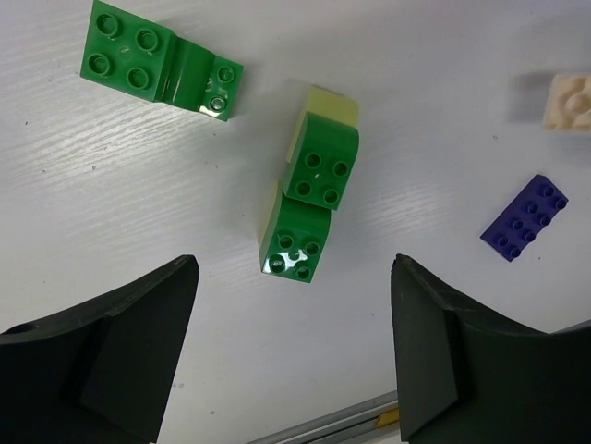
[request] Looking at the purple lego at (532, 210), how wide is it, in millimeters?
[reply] 31 millimeters
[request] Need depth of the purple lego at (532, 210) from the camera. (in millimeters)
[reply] 272 millimeters
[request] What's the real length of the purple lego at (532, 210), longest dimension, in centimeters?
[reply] 6.1 centimeters
